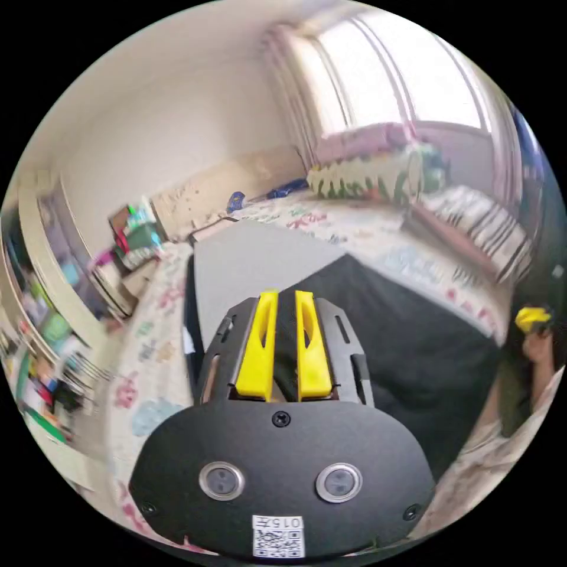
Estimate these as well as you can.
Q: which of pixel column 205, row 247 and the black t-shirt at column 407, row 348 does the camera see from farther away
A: pixel column 205, row 247
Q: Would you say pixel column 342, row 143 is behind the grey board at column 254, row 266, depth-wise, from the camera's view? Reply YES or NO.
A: YES
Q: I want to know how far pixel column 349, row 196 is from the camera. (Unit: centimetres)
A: 110.6 cm
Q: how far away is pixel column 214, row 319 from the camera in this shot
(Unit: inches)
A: 17.4 in
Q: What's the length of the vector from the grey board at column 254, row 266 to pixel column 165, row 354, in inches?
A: 17.2 in
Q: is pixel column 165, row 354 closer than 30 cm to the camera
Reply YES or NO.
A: NO
